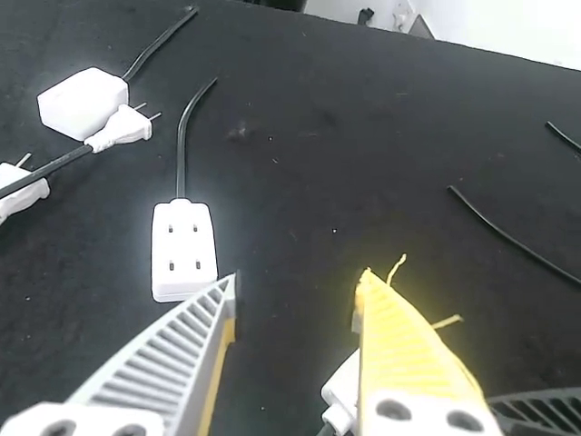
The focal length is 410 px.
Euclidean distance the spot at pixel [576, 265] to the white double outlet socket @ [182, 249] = 268 mm
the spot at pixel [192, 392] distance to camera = 83 mm
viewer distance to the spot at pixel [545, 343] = 245 mm
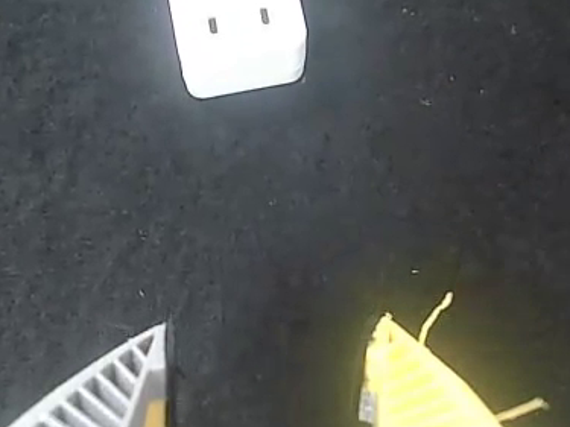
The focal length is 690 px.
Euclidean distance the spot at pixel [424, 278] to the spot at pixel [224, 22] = 76 mm
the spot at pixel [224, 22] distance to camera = 156 mm
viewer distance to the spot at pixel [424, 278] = 168 mm
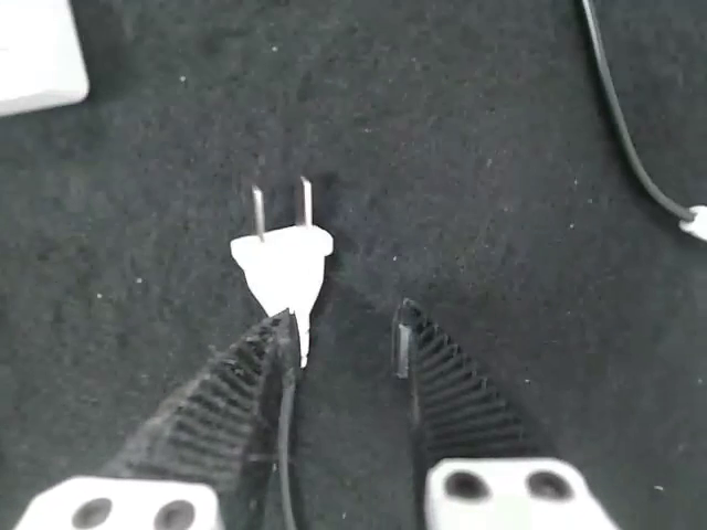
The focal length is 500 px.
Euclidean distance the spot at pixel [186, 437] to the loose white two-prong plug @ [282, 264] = 55 mm
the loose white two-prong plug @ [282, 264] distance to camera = 132 mm
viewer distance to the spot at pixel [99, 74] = 123 mm
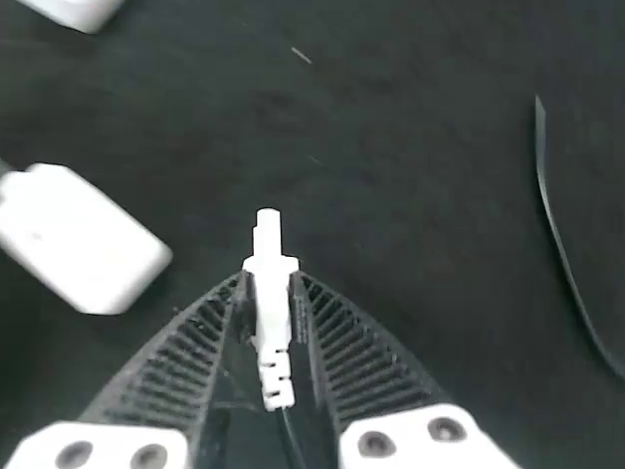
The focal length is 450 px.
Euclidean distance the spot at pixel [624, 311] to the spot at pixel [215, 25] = 201 mm
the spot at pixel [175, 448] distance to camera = 71 mm
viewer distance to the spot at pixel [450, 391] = 171 mm
